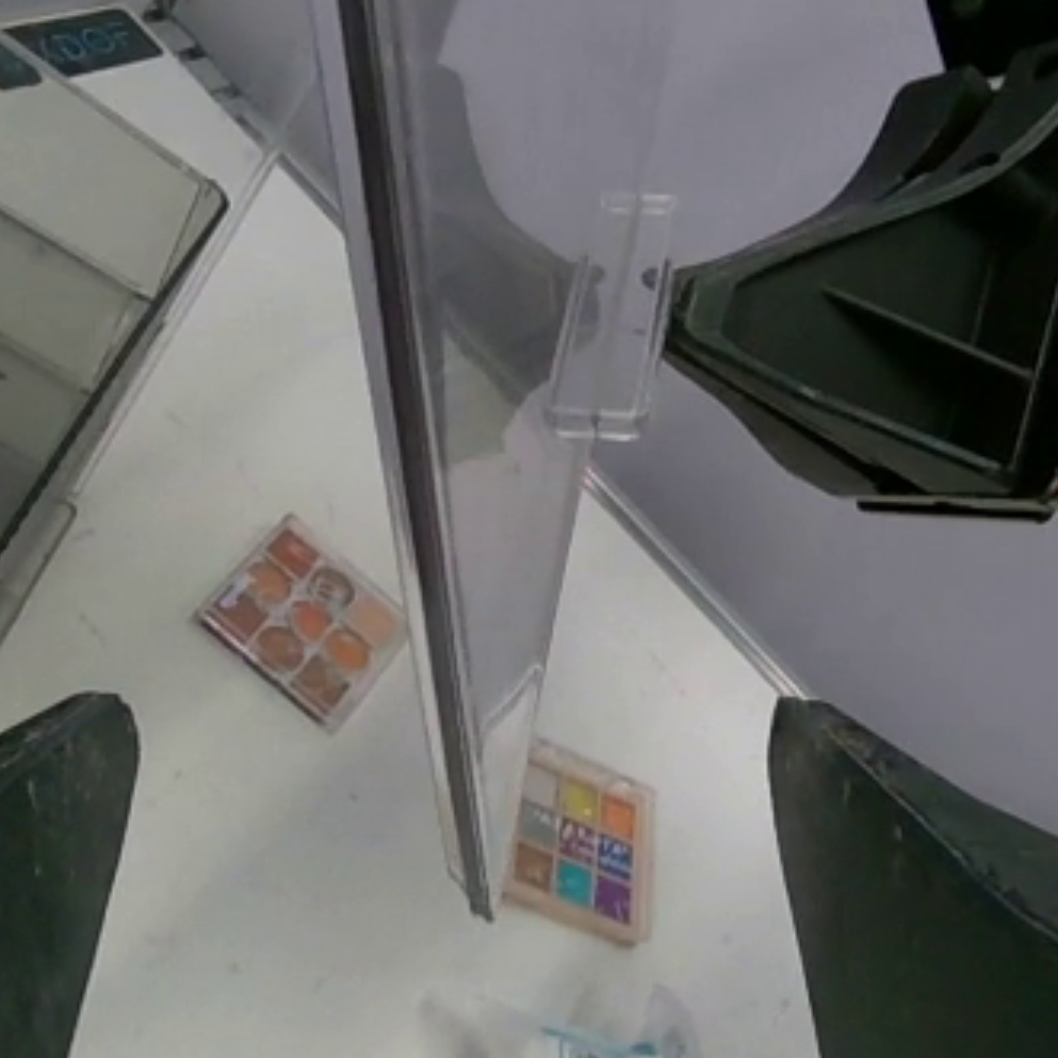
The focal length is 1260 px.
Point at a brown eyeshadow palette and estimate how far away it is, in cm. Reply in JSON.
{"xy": [298, 612], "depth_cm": 49.7}
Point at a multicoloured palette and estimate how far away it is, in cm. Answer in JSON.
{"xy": [583, 867], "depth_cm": 51.3}
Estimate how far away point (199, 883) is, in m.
0.419
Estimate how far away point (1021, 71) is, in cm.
26.9
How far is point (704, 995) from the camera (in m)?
0.515
